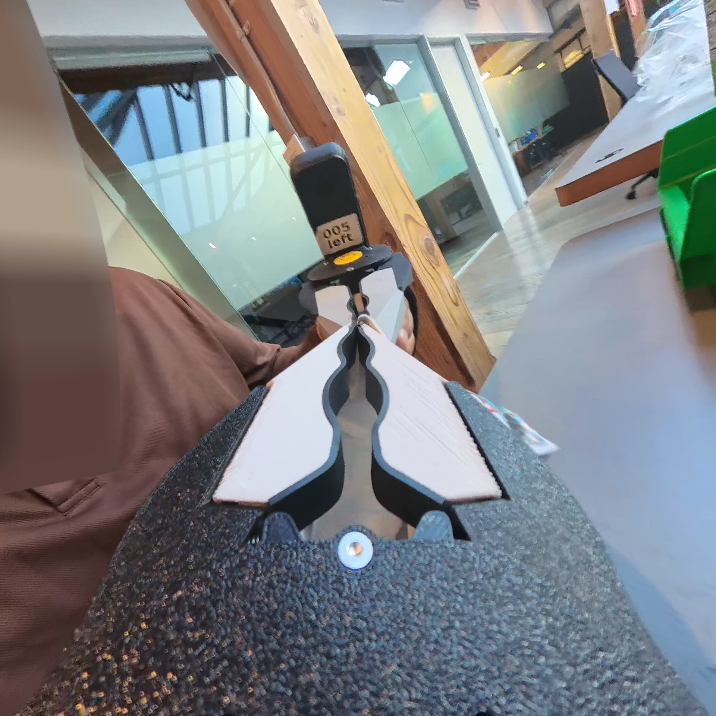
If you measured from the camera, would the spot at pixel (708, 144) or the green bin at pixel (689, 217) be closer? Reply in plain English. Weighing the spot at pixel (708, 144) against the green bin at pixel (689, 217) for camera distance, the nearer is the green bin at pixel (689, 217).
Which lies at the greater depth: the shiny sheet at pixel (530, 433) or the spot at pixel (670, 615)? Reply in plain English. Comparing the shiny sheet at pixel (530, 433) with the spot at pixel (670, 615), the object at greater depth is the shiny sheet at pixel (530, 433).
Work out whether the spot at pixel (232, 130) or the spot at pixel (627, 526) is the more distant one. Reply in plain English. Of the pair the spot at pixel (232, 130) and the spot at pixel (627, 526), the one farther out is the spot at pixel (232, 130).
